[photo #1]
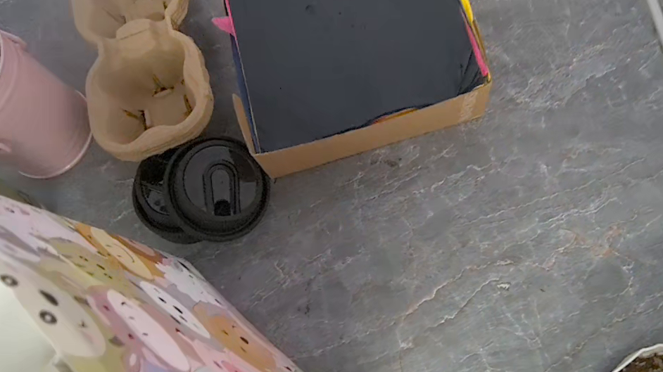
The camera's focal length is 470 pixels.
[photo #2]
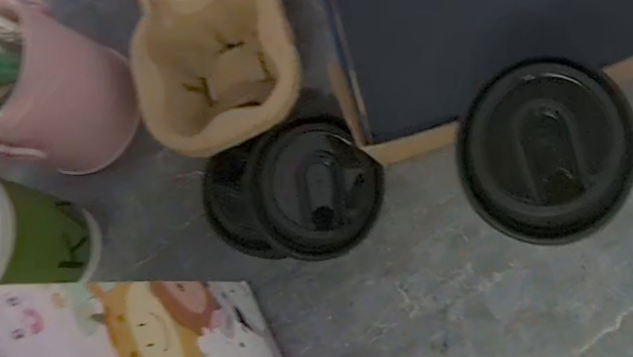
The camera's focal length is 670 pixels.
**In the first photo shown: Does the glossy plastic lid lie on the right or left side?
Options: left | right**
left

